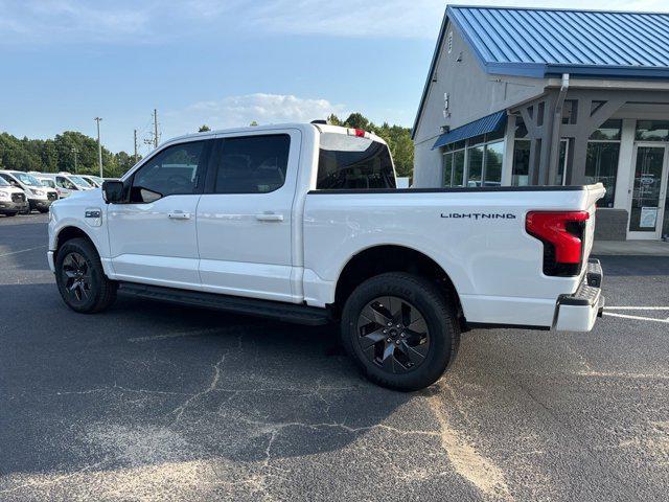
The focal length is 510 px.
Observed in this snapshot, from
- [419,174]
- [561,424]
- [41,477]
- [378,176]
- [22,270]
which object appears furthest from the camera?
[419,174]

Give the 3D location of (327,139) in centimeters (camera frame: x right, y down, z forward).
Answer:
(-6, -97, 443)

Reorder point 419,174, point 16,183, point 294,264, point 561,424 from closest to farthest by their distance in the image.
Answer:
point 561,424 < point 294,264 < point 16,183 < point 419,174

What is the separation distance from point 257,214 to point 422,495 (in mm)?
2505

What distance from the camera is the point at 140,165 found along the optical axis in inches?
203

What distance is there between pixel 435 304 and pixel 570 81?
24.5 ft

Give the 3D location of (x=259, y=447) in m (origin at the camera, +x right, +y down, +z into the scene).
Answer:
(-0.45, 1.18, 3.04)

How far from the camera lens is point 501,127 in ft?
42.4

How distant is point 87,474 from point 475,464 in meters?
2.16

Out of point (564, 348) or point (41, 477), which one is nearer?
point (41, 477)

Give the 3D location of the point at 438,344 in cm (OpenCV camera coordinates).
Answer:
(74, 66, 360)

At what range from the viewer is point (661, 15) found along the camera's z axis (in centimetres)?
1485

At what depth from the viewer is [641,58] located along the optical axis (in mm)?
10992

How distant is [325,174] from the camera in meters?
4.37

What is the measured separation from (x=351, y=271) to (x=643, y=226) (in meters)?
11.4

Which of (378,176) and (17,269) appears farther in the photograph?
(17,269)

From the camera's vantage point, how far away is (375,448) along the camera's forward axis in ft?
9.98

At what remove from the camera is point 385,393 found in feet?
12.4

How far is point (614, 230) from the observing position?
40.2ft

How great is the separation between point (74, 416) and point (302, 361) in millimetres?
1796

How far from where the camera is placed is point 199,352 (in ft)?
15.0

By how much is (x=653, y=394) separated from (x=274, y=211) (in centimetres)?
323
